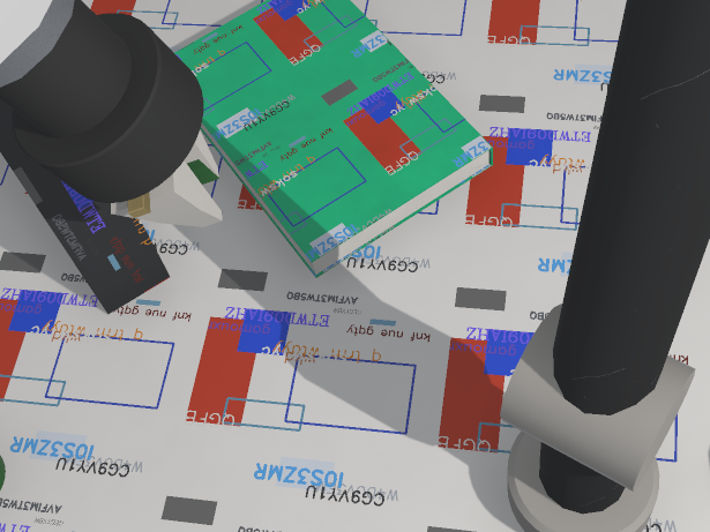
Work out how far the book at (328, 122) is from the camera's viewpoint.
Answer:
0.854 m
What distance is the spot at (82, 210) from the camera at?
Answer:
0.718 m
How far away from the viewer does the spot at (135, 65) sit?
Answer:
0.483 m
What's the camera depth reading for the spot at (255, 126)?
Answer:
0.861 m
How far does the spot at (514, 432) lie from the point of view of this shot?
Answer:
0.736 m
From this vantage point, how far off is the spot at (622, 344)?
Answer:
0.497 m
